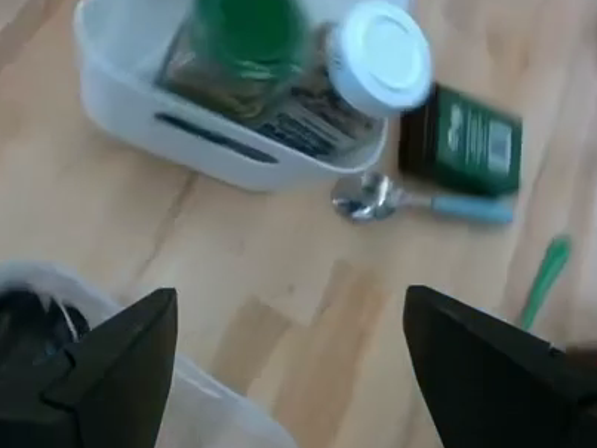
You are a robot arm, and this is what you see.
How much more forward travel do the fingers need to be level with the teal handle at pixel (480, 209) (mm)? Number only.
218
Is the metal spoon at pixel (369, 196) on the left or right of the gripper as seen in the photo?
right
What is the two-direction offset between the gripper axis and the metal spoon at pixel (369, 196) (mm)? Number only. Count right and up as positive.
(+63, -31)
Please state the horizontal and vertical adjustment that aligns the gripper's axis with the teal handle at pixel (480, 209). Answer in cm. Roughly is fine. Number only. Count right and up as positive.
(+15, -5)
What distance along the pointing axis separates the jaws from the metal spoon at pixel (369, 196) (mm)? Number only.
190
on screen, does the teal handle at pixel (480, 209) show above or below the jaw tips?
above
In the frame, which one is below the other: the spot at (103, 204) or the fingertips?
the fingertips
